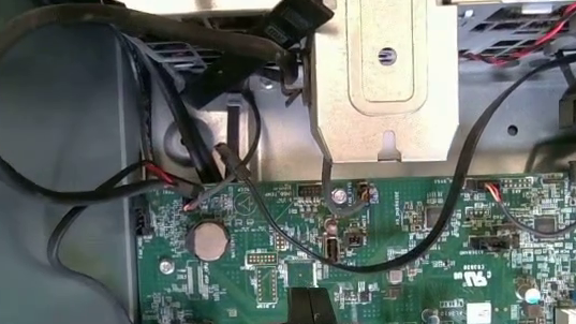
Query: Along the viewing direction, how far away is the metal bracket?
Result: Around 142mm.
Query: Along the viewing direction, how far away is the round coin battery?
Result: Around 224mm.
Query: Along the viewing direction, how far away is the motherboard?
Result: Around 229mm.
Query: Looking at the round coin battery, how wide is it?
Result: Around 22mm.
Query: Can you measure the motherboard at (404, 303) to the metal bracket at (388, 68)?
Result: Around 138mm.
